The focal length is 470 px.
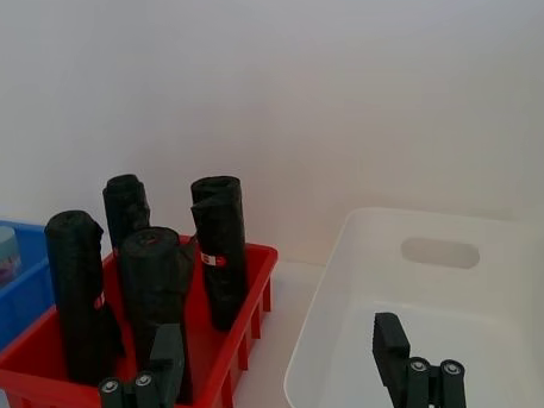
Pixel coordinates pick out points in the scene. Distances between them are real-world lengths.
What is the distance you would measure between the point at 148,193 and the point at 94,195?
0.090 m

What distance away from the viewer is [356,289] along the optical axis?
20.62 inches

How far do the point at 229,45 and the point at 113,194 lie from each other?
22.3cm

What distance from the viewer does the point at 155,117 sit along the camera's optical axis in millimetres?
603

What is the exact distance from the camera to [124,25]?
0.564 metres

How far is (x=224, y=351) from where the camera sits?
1.219 feet

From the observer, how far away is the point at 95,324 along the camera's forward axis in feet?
1.305

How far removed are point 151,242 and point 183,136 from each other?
11.24 inches

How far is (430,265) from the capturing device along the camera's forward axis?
505mm

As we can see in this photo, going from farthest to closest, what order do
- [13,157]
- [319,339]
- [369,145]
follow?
[13,157]
[369,145]
[319,339]

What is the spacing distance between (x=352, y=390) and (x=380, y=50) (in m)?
0.342

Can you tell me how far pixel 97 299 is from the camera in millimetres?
391

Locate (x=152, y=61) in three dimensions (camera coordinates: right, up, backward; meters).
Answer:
(-0.147, 0.177, -0.573)

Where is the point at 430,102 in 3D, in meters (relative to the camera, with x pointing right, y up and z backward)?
(0.171, 0.110, -0.504)

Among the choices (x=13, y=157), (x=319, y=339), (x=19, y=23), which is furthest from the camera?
(x=13, y=157)

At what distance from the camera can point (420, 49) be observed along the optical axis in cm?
48.6

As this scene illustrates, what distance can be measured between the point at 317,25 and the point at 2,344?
45.6cm

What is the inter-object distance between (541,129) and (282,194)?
0.297 m

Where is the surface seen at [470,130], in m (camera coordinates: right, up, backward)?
(0.215, 0.080, -0.504)

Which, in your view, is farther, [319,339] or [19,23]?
[19,23]

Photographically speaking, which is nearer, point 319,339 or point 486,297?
point 319,339

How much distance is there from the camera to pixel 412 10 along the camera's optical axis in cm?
47.3
